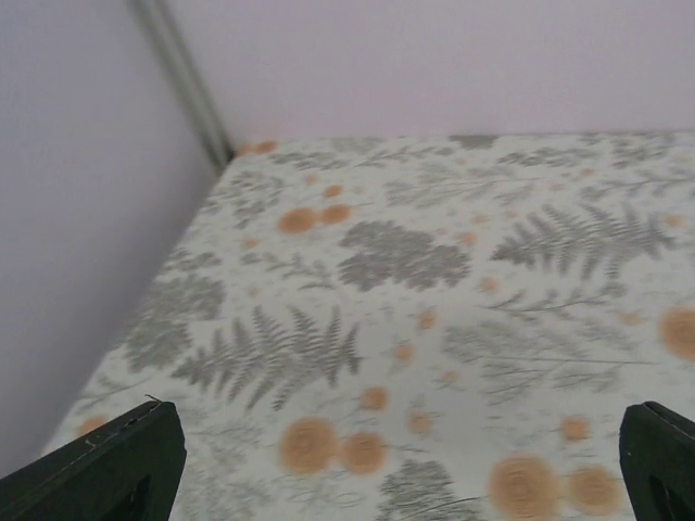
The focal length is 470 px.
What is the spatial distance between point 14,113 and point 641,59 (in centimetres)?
54.8

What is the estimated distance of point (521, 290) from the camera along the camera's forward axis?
37.8cm

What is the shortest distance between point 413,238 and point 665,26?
30.3 cm

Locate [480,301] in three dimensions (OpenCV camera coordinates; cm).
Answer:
(11.0, 3.4, 37.9)

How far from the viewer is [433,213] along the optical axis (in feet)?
1.517

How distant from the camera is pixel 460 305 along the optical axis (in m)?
0.381

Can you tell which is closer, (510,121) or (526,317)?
(526,317)

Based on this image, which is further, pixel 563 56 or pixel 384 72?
pixel 384 72

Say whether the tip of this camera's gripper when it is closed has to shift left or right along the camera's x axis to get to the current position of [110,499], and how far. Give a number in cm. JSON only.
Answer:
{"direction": "left", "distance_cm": 5.0}

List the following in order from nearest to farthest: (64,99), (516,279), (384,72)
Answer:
(516,279) < (64,99) < (384,72)

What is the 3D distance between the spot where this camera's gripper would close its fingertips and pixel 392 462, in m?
0.237

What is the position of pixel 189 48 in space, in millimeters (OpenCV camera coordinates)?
(-176, -239, 545)

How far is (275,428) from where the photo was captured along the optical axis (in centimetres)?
34.5

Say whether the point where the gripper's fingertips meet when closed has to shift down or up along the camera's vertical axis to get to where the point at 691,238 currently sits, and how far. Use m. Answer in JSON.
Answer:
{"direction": "up", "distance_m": 0.053}

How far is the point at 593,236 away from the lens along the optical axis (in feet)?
1.309

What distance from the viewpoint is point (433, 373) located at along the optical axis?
1.134 feet

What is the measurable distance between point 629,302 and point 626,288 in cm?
1.5

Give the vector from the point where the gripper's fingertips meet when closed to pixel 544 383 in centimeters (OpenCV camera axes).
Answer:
(12.9, 5.3, 22.6)

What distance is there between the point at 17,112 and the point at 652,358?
0.510m

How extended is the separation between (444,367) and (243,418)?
15.4 cm

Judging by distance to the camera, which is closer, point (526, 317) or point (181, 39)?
point (526, 317)

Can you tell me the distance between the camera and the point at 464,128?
1.764ft

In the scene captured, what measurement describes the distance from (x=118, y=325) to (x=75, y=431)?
12.5 cm

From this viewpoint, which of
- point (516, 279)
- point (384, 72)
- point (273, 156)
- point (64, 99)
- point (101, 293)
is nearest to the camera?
point (516, 279)

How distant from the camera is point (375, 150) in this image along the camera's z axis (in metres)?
0.557

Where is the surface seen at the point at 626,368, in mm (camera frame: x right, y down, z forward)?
(197, 77, 313)

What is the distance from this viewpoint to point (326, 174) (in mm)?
542
